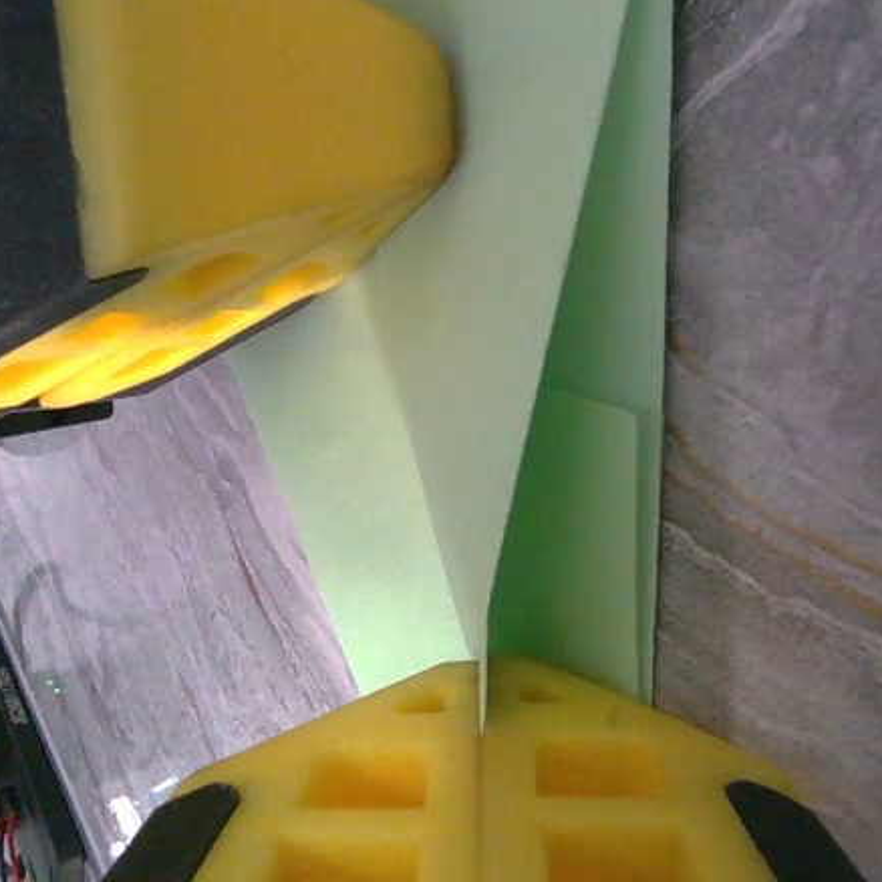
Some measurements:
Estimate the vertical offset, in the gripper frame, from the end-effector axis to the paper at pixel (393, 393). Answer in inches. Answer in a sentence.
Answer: The gripper's vertical error to the paper at pixel (393, 393), expressed in its own frame, is 1.1 inches up.
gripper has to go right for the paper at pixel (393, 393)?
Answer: no
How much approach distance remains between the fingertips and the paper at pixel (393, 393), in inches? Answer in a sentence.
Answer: Along where the gripper points, the separation between its tips and the paper at pixel (393, 393) is 1.1 inches.
